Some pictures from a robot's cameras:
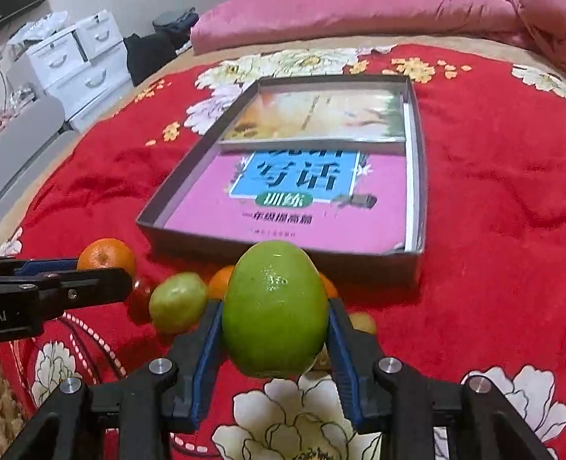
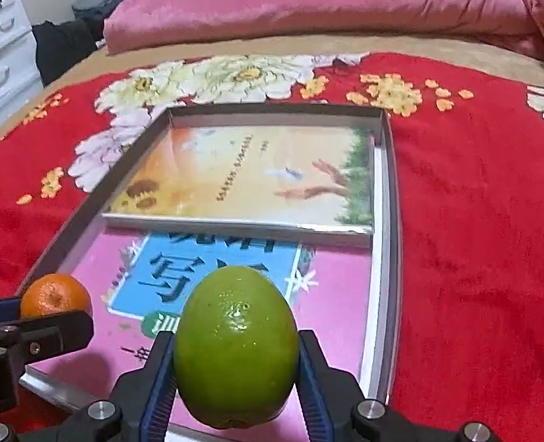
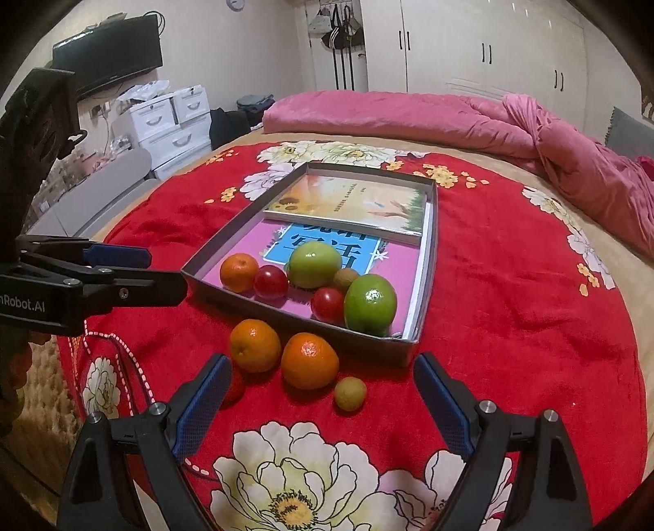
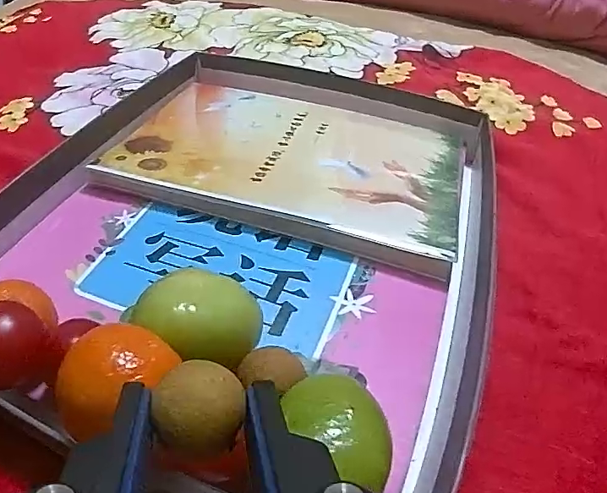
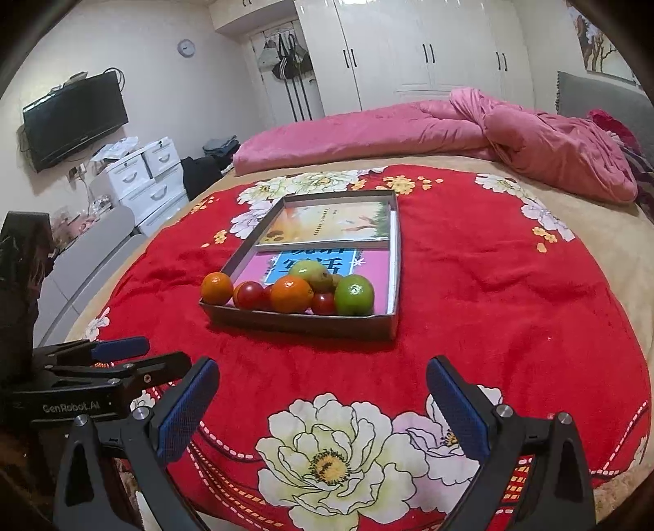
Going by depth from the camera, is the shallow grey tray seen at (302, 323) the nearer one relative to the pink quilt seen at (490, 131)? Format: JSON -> {"value": true}
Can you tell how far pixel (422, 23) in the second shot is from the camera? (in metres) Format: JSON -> {"value_m": 0.56}
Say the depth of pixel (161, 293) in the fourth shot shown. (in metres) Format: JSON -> {"value_m": 0.18}
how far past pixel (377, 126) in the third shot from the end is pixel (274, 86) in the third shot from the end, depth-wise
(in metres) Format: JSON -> {"value_m": 1.50}
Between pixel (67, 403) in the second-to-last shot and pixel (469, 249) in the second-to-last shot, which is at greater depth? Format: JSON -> {"value": "pixel (469, 249) in the second-to-last shot"}
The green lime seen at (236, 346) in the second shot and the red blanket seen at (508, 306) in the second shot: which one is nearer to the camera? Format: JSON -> {"value": "green lime"}
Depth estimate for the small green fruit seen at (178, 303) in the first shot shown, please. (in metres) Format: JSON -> {"value_m": 0.20}
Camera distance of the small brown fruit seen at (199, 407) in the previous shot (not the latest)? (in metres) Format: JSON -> {"value_m": 0.11}
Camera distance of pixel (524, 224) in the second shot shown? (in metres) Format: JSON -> {"value_m": 0.22}
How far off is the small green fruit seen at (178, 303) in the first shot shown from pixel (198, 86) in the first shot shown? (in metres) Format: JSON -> {"value_m": 0.46}
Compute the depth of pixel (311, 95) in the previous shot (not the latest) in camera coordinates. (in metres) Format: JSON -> {"value_m": 0.37}
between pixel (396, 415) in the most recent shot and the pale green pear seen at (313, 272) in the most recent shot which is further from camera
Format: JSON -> {"value": "pale green pear seen at (313, 272) in the most recent shot"}
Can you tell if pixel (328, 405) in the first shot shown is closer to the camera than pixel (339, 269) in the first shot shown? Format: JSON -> {"value": true}
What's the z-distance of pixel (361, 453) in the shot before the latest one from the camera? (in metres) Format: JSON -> {"value_m": 0.13}
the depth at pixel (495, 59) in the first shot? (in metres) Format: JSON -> {"value_m": 0.42}
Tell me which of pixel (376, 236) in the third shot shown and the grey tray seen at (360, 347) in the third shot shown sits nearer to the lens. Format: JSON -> {"value": "grey tray seen at (360, 347) in the third shot shown"}
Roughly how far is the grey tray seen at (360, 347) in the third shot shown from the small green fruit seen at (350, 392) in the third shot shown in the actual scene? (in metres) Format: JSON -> {"value_m": 0.03}
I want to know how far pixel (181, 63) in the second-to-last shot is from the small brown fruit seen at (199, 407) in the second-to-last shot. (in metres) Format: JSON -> {"value_m": 0.31}
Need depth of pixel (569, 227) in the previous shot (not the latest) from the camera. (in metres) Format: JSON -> {"value_m": 0.28}
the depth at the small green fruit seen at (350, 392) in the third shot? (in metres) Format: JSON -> {"value_m": 0.15}
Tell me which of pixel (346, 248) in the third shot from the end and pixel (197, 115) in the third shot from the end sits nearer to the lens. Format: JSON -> {"value": "pixel (346, 248) in the third shot from the end"}
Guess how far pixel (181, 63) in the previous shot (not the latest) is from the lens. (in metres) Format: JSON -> {"value_m": 0.36}
